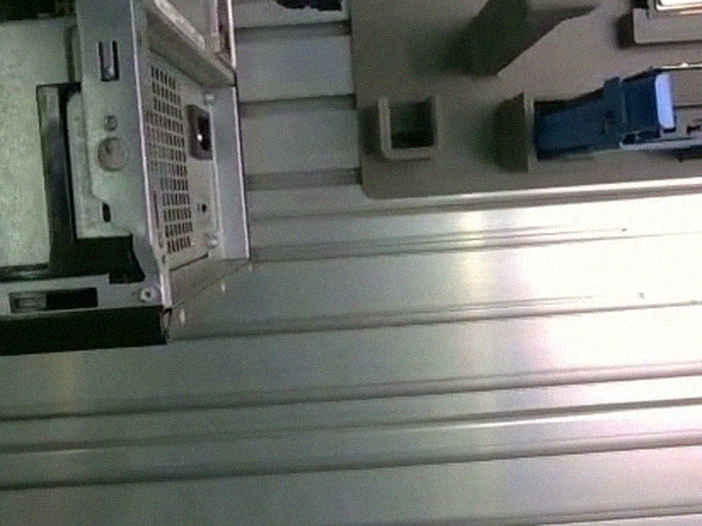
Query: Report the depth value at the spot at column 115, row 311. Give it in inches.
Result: 7.9 inches
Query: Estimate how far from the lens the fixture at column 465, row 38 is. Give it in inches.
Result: 13.8 inches
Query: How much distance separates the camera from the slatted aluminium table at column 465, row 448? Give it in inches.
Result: 15.0 inches
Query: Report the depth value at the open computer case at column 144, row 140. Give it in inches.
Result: 7.6 inches
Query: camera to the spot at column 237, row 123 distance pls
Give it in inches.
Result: 13.9 inches
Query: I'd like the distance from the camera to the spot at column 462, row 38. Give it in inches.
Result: 13.8 inches
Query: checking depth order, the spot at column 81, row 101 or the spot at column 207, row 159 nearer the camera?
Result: The spot at column 81, row 101
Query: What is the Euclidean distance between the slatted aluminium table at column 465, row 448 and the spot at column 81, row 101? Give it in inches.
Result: 11.0 inches
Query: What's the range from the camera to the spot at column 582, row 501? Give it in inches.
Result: 15.1 inches
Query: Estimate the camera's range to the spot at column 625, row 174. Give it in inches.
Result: 14.2 inches
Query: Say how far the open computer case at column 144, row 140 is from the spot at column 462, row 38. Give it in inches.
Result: 8.4 inches
